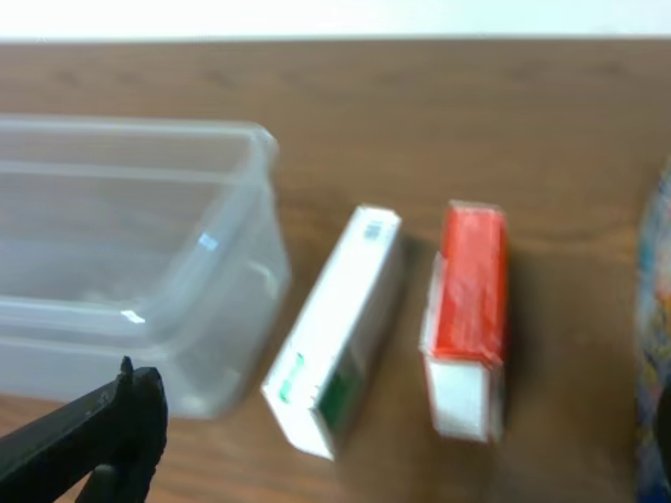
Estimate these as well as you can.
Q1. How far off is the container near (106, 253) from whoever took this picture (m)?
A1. 0.349 m

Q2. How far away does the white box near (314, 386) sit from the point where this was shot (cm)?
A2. 20.5 cm

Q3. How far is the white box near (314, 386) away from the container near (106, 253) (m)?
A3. 0.232 m

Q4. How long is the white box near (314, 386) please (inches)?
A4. 4.9 in

